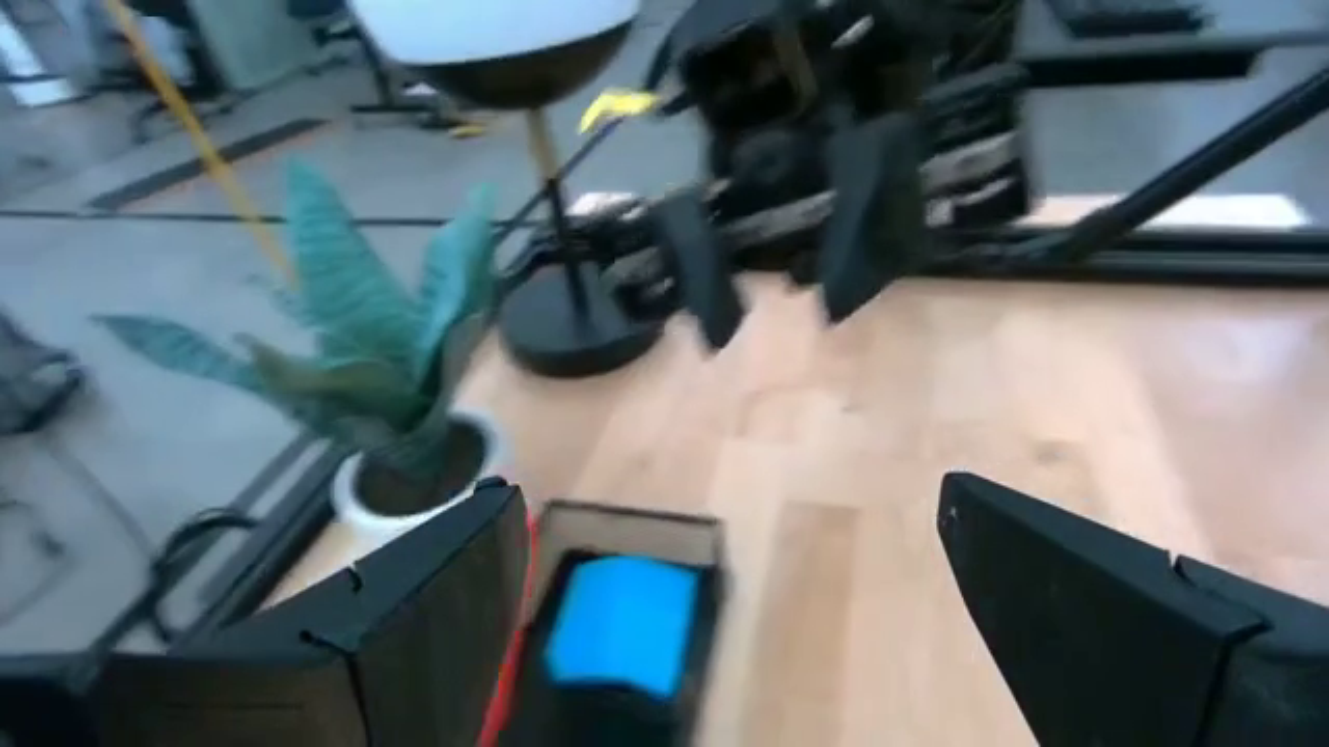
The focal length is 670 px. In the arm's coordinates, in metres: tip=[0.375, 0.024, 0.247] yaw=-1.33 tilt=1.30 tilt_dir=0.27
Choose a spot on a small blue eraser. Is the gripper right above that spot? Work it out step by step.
Small blue eraser: pixel (619, 631)
Spot straight below the gripper: below the picture
Offset right in the picture ≈ -0.055 m
Offset up in the picture ≈ 0.127 m
Picture right, in the arm's axes = (cos(yaw), sin(yaw)) = (cos(-1.33), sin(-1.33)) = (0.238, -0.971)
Picture up, in the arm's axes = (-sin(yaw), cos(yaw)) = (0.971, 0.238)
Move = offset right · picture right + offset up · picture up = -0.055 · (0.238, -0.971) + 0.127 · (0.971, 0.238) = (0.110, 0.084) m
Goal = tip + move = (0.375, 0.024) + (0.110, 0.084) = (0.485, 0.108) m
Distance to move = √(0.110² + 0.084²) = 0.138 m
Lined up (within 0.02 m)? 0.138 ≥ 0.02, so no
